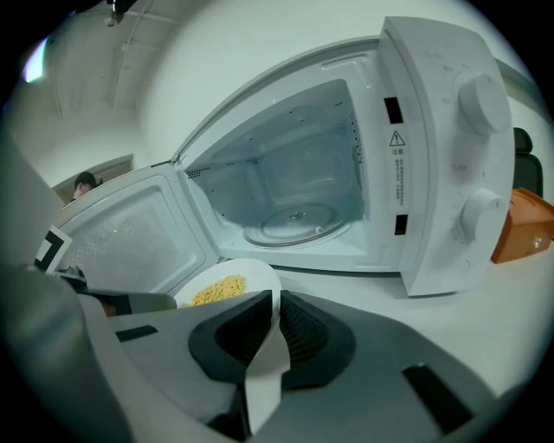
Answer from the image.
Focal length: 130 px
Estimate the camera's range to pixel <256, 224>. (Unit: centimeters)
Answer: 33.6
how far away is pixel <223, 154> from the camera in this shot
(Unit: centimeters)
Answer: 25.1
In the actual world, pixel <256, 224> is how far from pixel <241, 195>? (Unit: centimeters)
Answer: 11.5
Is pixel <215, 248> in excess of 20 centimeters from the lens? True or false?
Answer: True.
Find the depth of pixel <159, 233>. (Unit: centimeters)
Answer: 19.2
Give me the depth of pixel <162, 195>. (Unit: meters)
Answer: 0.192
